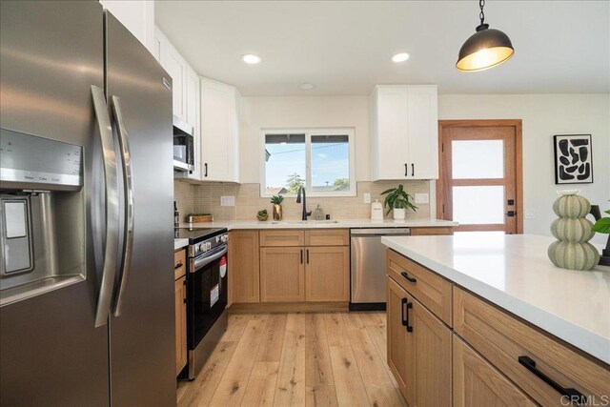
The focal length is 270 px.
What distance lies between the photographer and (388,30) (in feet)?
7.21

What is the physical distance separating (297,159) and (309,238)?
1.21m

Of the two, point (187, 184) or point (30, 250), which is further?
point (187, 184)

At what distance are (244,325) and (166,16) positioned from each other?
267 cm

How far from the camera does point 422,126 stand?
3189 mm

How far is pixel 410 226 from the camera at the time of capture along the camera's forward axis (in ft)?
9.35

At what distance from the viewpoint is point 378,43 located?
7.76 ft

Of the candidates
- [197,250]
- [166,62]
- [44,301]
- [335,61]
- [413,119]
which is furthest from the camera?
[413,119]

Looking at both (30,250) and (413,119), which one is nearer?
(30,250)

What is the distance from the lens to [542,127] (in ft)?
11.7

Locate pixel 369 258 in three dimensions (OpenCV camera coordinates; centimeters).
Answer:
(68, 59, 285)

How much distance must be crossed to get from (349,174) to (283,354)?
7.47 feet

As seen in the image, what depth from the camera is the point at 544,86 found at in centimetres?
330

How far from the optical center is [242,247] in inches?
113

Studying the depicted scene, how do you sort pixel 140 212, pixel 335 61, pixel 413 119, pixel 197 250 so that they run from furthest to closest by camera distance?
1. pixel 413 119
2. pixel 335 61
3. pixel 197 250
4. pixel 140 212

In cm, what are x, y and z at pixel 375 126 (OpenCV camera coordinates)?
(86, -95, 331)

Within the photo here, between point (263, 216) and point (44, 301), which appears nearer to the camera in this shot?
point (44, 301)

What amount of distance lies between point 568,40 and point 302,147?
2.73 metres

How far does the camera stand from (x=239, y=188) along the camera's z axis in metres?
3.51

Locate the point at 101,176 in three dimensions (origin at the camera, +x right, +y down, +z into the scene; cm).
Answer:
(-53, -7, 70)

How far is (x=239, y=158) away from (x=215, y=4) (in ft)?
5.92

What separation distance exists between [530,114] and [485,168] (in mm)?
919

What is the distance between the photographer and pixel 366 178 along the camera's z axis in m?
3.54
